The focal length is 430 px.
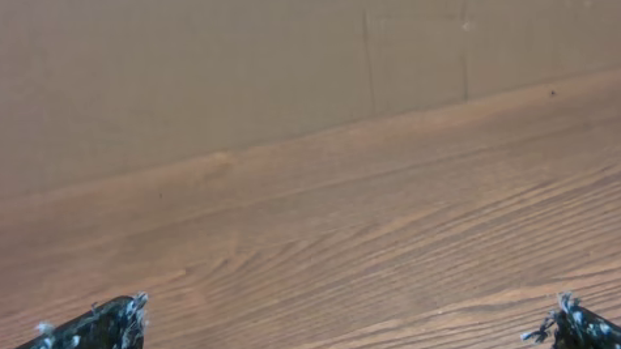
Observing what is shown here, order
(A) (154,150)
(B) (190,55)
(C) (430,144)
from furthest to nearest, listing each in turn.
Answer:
(A) (154,150)
(B) (190,55)
(C) (430,144)

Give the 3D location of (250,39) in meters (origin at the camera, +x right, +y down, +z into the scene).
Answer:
(-0.078, -0.178, 0.571)

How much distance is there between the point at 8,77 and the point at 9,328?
0.33m

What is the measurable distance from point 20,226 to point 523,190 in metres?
0.58

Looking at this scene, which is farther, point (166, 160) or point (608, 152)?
point (166, 160)

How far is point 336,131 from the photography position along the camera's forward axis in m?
0.62

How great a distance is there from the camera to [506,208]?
0.39 m

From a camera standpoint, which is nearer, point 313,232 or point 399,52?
point 313,232

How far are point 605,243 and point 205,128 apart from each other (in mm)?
500

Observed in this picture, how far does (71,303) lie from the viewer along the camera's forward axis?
0.40m

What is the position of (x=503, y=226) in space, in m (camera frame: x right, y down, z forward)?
(0.173, 0.047, 0.364)

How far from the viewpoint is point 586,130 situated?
1.582 ft

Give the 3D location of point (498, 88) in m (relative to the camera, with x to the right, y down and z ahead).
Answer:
(0.294, -0.135, 0.635)

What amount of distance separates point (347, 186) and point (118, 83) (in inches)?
13.14

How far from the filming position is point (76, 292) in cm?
41.0

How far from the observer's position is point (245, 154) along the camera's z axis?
60.5 cm

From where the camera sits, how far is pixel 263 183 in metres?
0.52

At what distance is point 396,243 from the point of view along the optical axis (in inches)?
14.78

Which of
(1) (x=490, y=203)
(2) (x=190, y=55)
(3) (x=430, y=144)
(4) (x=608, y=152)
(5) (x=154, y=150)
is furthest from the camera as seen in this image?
(5) (x=154, y=150)

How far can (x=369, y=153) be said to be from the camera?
53.7 cm

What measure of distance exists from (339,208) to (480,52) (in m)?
0.35

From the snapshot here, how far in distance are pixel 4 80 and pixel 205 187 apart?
0.928ft

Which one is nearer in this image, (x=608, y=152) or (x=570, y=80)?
(x=608, y=152)
